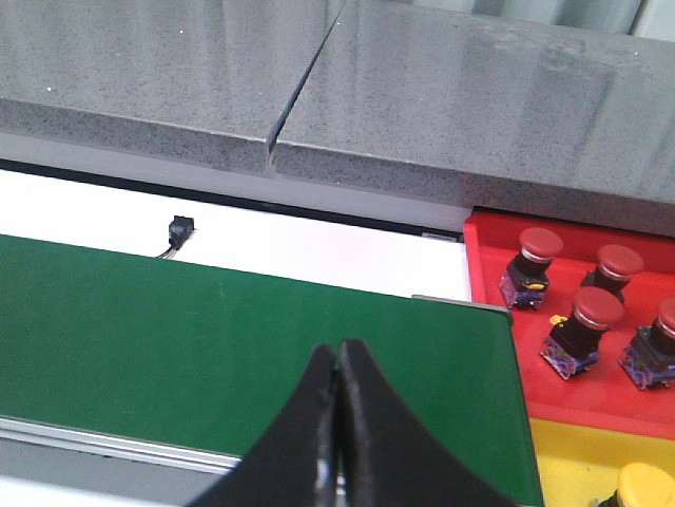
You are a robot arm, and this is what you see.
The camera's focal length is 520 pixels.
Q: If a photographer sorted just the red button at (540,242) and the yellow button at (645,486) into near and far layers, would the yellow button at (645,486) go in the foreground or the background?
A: The foreground
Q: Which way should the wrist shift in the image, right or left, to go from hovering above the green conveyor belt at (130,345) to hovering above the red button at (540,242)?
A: Right
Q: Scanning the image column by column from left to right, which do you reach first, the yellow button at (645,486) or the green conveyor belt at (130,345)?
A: The green conveyor belt
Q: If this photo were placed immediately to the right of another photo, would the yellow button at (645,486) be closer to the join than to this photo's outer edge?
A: No
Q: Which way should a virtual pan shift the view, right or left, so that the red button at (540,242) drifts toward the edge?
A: Left
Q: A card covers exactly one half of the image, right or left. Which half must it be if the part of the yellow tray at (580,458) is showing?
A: Left
